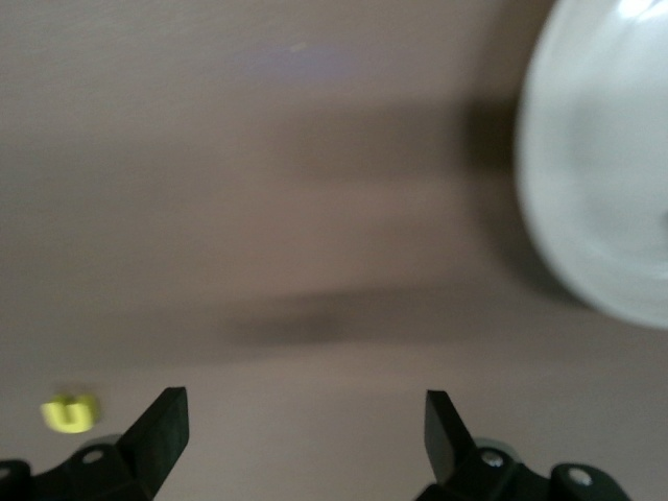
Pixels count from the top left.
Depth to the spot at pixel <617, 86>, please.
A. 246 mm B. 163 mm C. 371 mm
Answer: B.
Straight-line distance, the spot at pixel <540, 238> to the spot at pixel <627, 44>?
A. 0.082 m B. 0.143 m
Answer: A.
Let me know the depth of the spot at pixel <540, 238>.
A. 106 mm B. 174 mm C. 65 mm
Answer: B.
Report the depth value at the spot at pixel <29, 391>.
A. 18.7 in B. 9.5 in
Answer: B.
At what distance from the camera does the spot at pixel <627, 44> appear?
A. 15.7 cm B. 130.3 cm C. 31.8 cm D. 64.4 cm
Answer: A.
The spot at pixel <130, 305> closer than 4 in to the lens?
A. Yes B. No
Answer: B.
